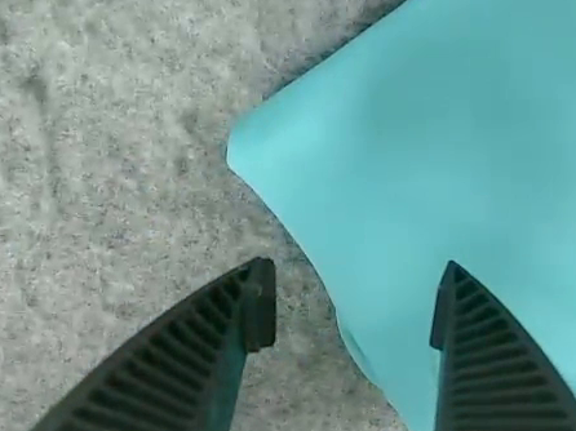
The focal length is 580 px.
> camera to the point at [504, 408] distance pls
approx. 3.5 in
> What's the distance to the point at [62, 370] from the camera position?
approx. 9.3 in
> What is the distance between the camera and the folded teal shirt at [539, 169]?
approx. 6.7 in
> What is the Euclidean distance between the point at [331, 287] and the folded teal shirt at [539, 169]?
approx. 2.9 in
